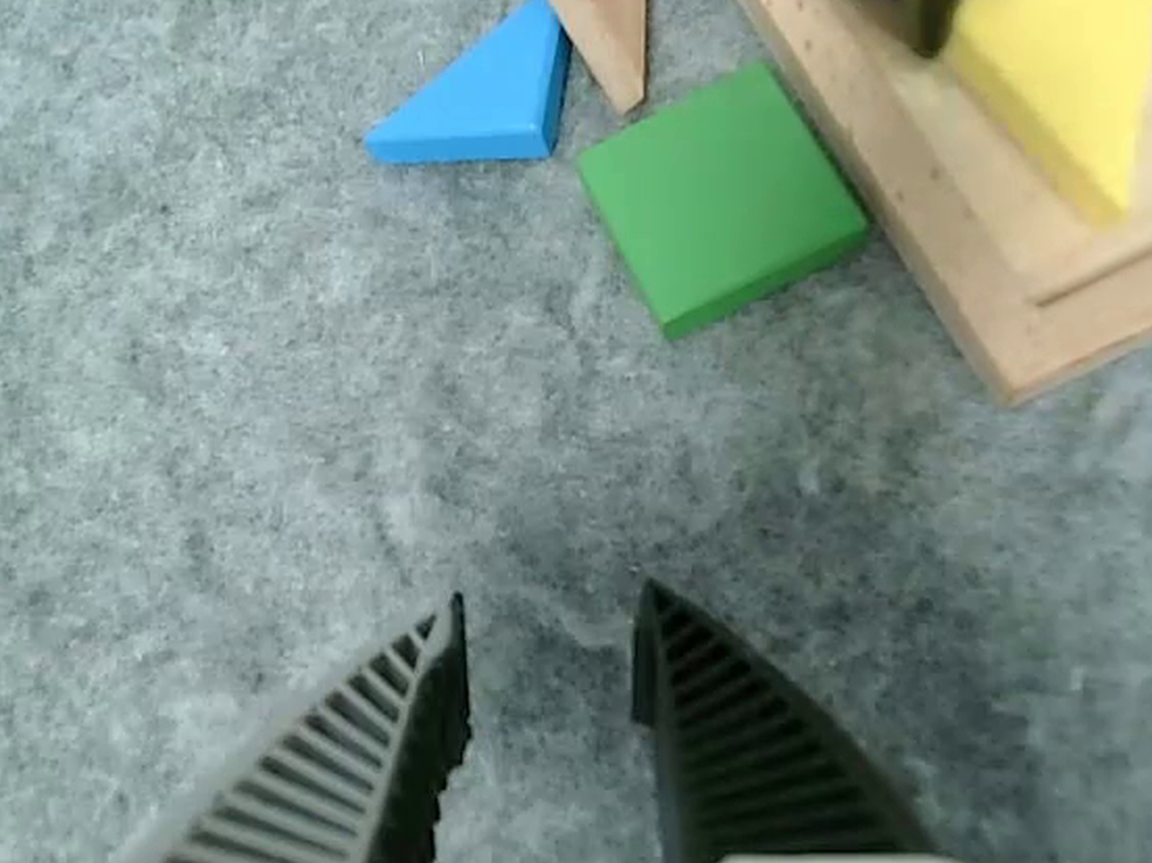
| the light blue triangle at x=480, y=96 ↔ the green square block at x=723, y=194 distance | 2 inches |
